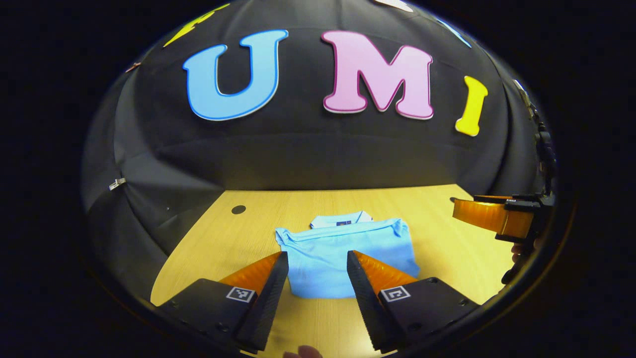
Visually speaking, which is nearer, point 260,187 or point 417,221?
point 417,221

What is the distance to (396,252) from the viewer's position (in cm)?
31.2

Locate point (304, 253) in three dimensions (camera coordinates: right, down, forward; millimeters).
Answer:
(-29, 186, 334)

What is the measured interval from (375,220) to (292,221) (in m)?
0.240

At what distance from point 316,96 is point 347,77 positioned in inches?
4.11

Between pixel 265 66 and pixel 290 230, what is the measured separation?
507 millimetres

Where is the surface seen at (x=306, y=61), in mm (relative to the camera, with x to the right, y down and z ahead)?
(-27, -355, 299)

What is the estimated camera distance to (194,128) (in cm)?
36.9

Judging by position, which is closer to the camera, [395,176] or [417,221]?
[417,221]

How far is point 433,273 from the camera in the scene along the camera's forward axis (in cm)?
22.5

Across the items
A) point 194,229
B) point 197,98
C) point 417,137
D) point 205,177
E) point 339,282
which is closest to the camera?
point 339,282

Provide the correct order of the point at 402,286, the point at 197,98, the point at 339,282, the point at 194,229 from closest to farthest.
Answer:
the point at 402,286, the point at 339,282, the point at 197,98, the point at 194,229

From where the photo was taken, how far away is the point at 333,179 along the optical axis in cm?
53.8

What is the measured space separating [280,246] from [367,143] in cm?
40.5

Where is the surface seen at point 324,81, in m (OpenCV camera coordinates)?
(0.021, -0.298, 0.337)

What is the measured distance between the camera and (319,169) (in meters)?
0.511

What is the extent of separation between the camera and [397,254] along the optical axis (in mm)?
305

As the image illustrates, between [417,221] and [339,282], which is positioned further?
[417,221]

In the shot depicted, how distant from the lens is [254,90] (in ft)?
1.081

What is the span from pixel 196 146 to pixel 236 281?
53.1 cm

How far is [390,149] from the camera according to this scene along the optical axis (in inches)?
18.16

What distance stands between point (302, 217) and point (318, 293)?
0.867 feet

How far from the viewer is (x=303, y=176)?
53.2cm
